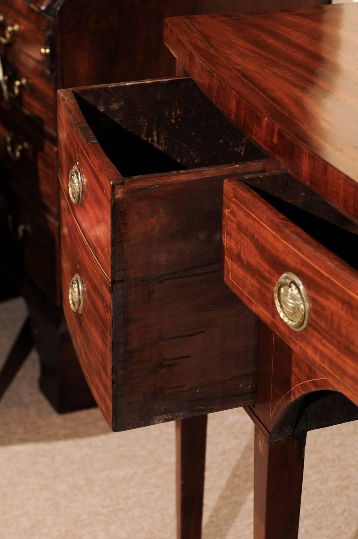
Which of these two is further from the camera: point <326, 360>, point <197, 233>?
point <197, 233>
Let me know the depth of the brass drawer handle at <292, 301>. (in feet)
3.9
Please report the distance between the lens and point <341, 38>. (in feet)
5.1
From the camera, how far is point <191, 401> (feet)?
4.8
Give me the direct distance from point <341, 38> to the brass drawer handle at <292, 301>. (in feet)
1.6
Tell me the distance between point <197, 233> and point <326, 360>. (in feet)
0.8
